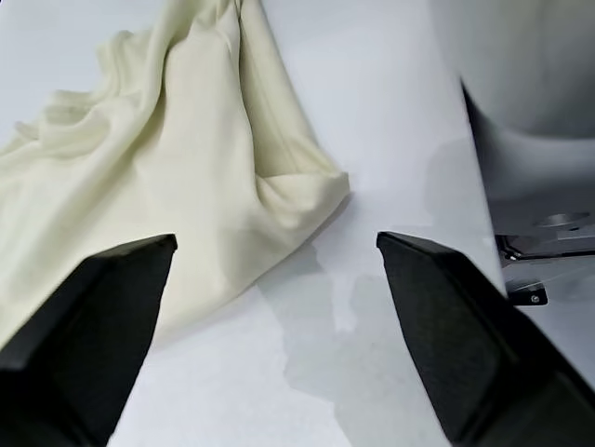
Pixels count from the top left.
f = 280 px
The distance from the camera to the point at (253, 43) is 18cm.
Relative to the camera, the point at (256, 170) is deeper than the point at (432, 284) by 10cm.
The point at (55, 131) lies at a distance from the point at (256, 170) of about 19cm.
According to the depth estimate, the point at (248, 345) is 15cm from the camera.
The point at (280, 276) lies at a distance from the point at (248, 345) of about 4cm.
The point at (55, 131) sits 23cm from the camera.
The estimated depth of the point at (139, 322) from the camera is 8cm.
